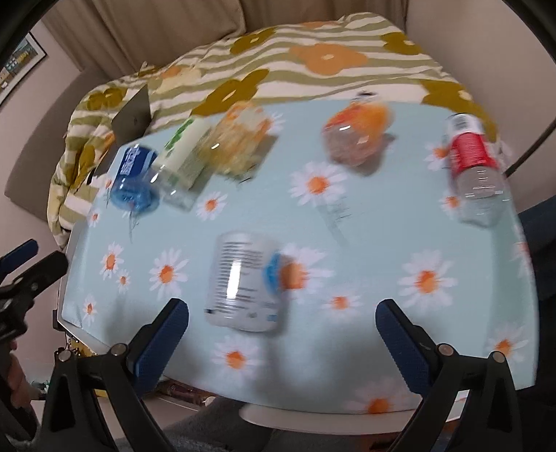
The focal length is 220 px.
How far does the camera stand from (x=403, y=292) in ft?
0.59

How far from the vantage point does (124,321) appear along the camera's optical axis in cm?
23.4

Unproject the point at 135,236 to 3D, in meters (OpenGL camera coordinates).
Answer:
(-0.213, -0.013, -0.284)

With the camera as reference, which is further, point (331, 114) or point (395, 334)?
point (331, 114)

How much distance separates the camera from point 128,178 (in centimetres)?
25.3

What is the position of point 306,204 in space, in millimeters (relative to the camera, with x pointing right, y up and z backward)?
(31, 23, -239)

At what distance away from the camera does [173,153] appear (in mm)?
240

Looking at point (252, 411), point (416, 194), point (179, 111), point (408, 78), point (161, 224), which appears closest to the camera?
point (252, 411)

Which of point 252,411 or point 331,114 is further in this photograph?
point 331,114

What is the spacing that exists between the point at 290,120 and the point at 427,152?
0.19m

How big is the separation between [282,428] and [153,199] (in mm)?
332

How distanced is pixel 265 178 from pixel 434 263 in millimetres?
214

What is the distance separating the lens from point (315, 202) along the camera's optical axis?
0.24 meters

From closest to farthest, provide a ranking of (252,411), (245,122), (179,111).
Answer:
(252,411), (245,122), (179,111)

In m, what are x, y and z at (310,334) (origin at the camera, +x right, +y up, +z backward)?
(0.030, -0.099, -0.187)

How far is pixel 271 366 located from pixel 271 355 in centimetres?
1.2

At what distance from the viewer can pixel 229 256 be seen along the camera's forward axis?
0.556 ft

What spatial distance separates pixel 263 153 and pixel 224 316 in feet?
0.68

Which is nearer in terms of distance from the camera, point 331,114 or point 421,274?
point 421,274

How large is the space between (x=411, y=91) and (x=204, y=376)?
66.6cm

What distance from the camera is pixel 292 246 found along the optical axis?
8.84 inches

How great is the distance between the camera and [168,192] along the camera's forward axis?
266 millimetres

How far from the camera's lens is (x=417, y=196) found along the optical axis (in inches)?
8.40
